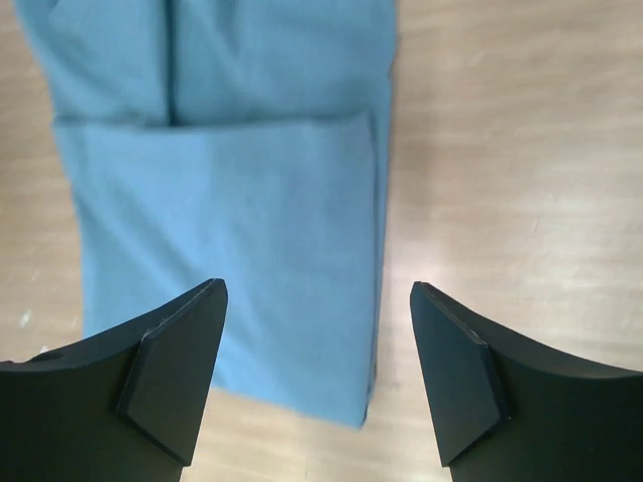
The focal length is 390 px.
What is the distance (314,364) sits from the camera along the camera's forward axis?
0.286m

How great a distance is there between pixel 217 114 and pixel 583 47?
8.72 inches

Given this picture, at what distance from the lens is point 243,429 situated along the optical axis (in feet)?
1.130

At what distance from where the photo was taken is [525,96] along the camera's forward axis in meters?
0.214

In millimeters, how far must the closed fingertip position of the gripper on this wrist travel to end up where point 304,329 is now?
144

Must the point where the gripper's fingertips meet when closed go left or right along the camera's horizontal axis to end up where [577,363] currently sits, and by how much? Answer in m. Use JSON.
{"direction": "right", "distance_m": 0.050}

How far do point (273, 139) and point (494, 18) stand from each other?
0.145m

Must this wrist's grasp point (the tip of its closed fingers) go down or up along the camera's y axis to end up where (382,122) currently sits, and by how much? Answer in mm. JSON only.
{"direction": "up", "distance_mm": 90}

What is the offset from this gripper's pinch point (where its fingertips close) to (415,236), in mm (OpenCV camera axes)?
(62, -21, 104)

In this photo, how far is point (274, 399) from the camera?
0.301 m

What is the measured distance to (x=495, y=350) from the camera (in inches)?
3.17

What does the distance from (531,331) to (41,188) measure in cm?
41.7

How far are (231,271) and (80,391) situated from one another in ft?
0.773

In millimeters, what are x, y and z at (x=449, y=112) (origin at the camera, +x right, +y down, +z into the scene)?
(74, -75, 229)

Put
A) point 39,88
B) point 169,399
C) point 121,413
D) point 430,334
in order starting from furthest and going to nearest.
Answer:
1. point 39,88
2. point 430,334
3. point 169,399
4. point 121,413

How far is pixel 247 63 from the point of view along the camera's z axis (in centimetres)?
26.2

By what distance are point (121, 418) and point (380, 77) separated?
22.2 centimetres

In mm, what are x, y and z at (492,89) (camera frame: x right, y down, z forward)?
(95, -85, 219)

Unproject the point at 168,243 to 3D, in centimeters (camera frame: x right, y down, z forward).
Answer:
(-12.3, 0.2, 31.3)

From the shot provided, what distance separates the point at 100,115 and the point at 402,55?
9.39 inches

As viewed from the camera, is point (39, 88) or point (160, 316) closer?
point (160, 316)

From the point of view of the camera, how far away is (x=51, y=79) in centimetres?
31.8

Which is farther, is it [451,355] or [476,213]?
[476,213]

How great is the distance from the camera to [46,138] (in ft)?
1.113

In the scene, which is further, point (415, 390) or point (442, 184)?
point (415, 390)

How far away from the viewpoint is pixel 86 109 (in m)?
0.315

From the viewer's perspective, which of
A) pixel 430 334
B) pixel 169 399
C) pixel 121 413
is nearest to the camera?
pixel 121 413
